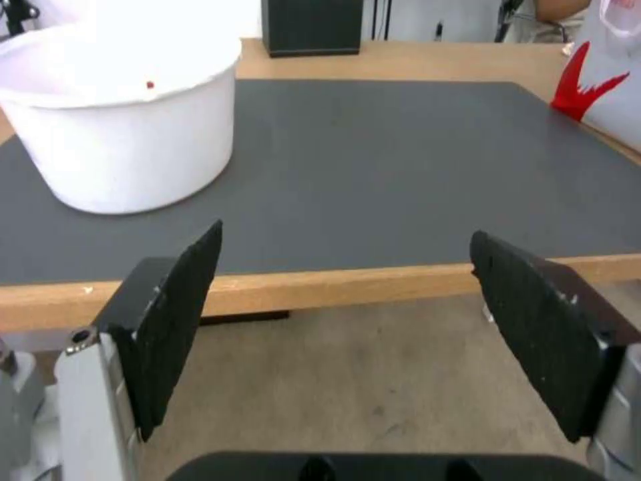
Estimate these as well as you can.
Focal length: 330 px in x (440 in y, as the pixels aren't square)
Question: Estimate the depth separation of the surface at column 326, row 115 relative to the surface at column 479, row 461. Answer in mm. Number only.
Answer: 428

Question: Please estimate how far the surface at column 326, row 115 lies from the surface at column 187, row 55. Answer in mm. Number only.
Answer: 193

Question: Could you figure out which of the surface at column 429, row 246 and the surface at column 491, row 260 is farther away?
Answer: surface at column 429, row 246

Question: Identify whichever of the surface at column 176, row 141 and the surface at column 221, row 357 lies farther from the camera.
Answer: surface at column 221, row 357

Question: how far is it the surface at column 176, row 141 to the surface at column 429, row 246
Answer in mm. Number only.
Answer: 236

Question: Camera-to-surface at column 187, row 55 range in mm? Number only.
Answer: 409

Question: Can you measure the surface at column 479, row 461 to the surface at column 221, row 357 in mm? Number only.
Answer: 1189

